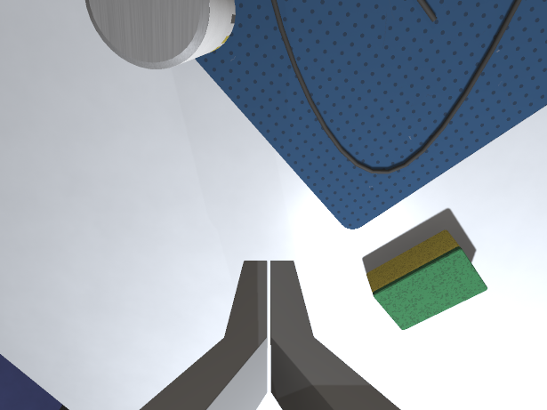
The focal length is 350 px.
[INFO] the can at 161,23 / the sponge at 425,280 distance: 33 centimeters
[INFO] d(the spot at pixel 12,64, the spot at pixel 487,409): 72 centimeters
[INFO] the can at 161,23 distance from viewpoint: 19 centimeters
[INFO] the sponge at 425,280 depth from viewpoint: 36 centimeters
